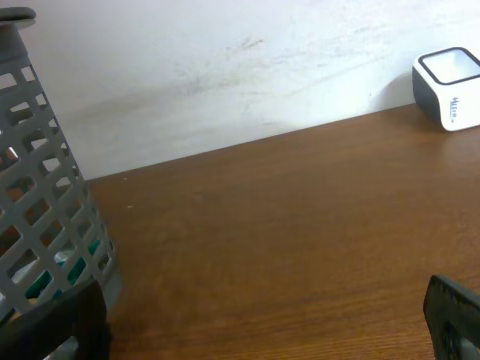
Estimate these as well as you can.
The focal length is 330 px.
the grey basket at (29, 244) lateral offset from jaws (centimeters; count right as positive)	-18.0
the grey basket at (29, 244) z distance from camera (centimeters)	24.3
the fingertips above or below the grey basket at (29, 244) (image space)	below
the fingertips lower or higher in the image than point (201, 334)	higher
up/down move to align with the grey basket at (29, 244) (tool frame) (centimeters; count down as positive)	7.8
